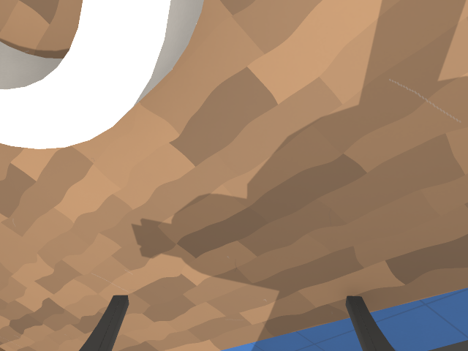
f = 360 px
From what the wrist cam shows, up or down to be dead-on point column 6, row 23? up
How far in the gripper's pointing direction does point column 326, row 321 lie beyond the fingertips, in millimeters? Digits only. 8
How much should the hand move up or down, in its own frame, to line up with point column 85, row 316, in millimeters? 66 down
Operator check: point column 85, row 316 left or right of TCP? left
